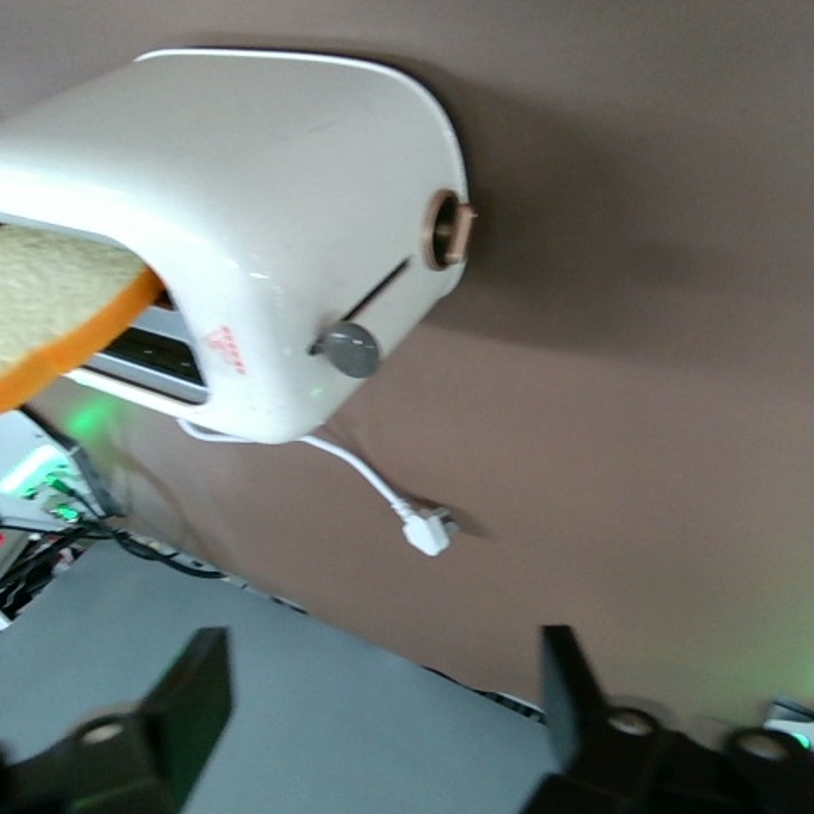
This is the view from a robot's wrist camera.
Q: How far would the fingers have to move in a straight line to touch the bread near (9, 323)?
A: 8.2 in away.
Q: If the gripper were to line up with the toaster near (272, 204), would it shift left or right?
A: Left, I think.
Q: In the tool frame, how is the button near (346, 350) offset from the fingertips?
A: Shift 0.9 in left, 2.5 in up and 4.1 in forward.
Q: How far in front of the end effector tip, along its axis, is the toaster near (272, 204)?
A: Approximately 3.9 in.
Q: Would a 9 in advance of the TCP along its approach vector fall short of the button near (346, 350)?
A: no
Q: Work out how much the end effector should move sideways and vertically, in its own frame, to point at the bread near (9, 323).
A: To center the bread near (9, 323) on the tool axis, the gripper moves 6.3 in left and 2.9 in up.
